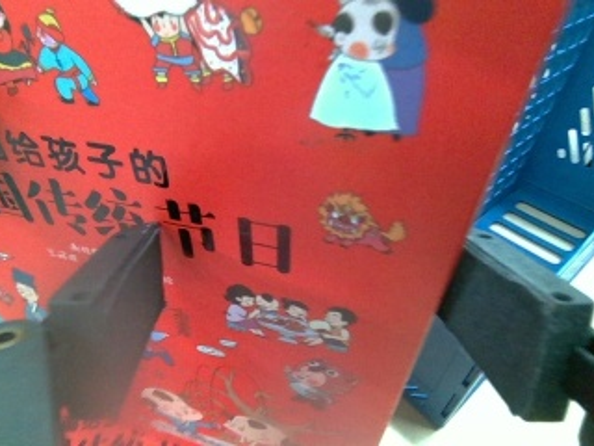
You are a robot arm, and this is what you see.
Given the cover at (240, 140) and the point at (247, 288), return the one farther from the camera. It would be the point at (247, 288).
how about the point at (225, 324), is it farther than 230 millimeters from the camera No.
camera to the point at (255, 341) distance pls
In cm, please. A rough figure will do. Looks like 13 centimeters.
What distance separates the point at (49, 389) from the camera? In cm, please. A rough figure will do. Close to 5 centimeters.
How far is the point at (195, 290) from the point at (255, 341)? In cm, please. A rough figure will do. About 3 centimeters, straight-line.
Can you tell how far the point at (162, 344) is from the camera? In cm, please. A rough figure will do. The point at (162, 344) sits about 14 centimeters away.
